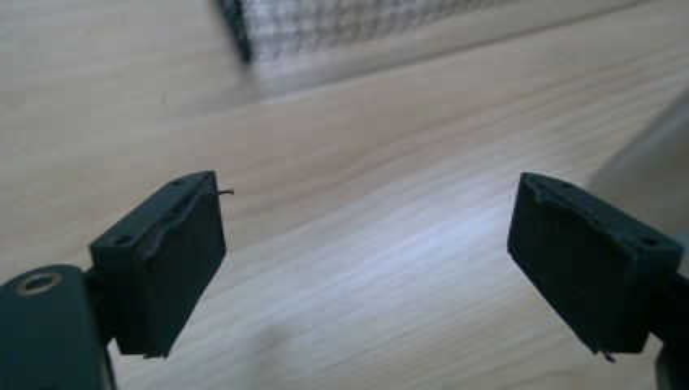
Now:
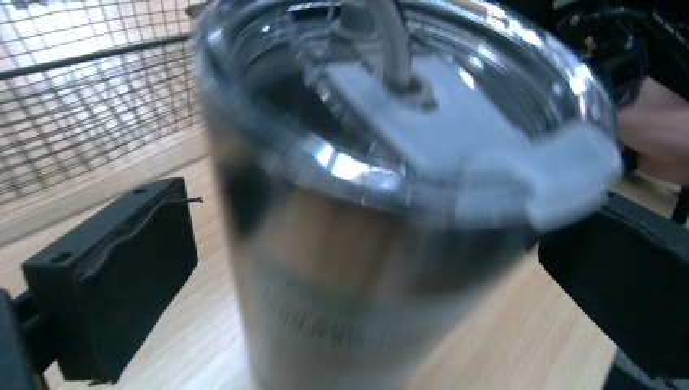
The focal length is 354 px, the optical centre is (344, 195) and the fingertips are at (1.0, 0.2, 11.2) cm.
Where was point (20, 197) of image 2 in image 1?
[310, 52]
